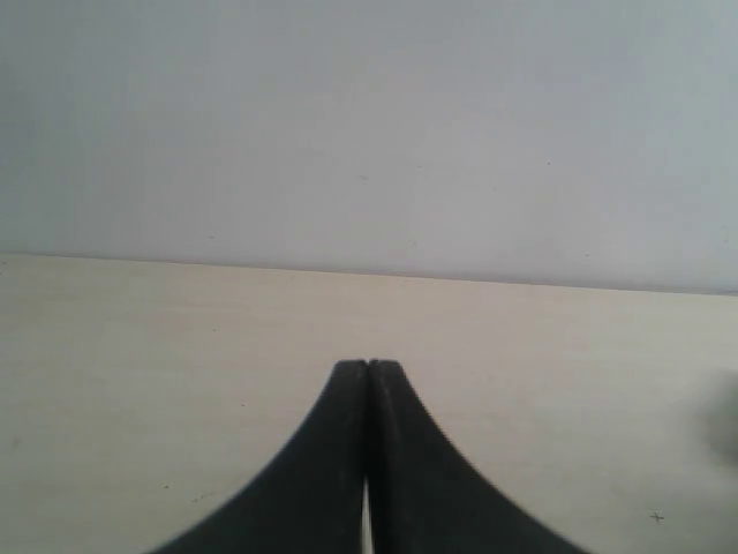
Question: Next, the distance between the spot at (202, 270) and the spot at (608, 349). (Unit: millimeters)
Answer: 453 mm

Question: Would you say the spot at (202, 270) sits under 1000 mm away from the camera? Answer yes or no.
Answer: yes

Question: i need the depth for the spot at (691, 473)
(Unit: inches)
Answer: 16.7 in

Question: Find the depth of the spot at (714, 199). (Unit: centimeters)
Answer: 71.8 cm

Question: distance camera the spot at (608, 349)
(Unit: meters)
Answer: 0.588 m

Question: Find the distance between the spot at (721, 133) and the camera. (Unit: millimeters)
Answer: 676 mm

